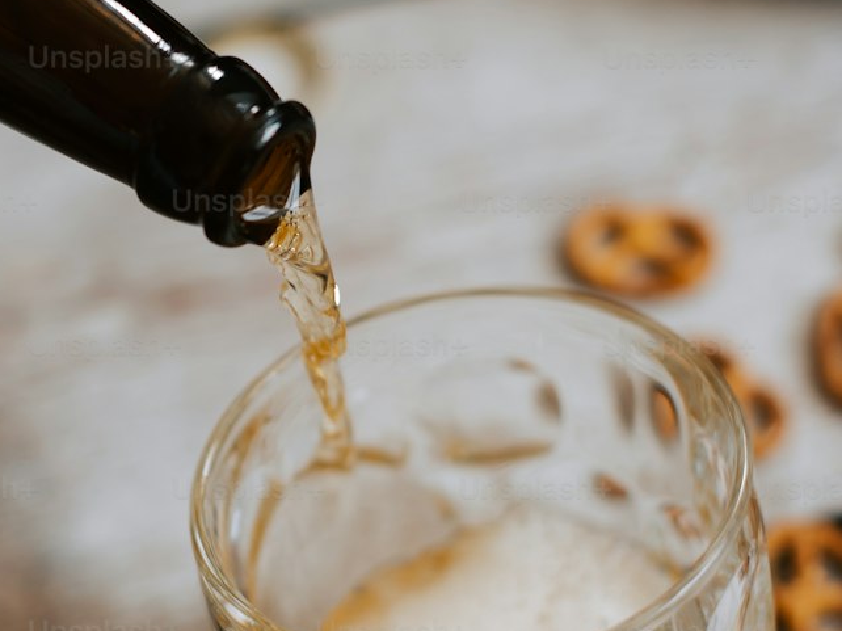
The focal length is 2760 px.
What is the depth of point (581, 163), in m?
0.595
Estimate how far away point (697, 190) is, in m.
0.584
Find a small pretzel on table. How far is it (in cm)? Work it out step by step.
Location: (638, 249)
Opposite edges: (565, 245), (712, 253)
Size in the image = sqrt((712 - 565)^2 + (253 - 245)^2) = 147 px
Physical size: about 3.0 cm
Distance = focal length * physical size / size in the image = 2760 * 3.0 / 147 = 56.3 cm
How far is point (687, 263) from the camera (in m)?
0.561
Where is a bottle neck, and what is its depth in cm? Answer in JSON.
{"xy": [38, 30], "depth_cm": 42.4}
